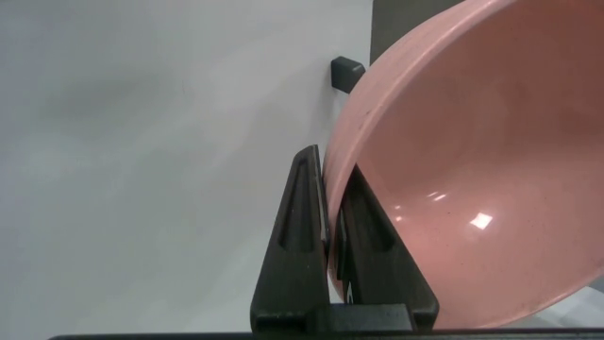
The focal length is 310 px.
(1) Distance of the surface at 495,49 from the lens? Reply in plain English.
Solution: Close to 12.0 cm.
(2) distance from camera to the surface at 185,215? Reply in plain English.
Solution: Looks like 20.0 cm.
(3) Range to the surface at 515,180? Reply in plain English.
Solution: The camera is 15.5 cm from the surface at 515,180.
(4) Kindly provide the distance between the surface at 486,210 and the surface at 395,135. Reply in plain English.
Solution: It comes to 6.7 cm.
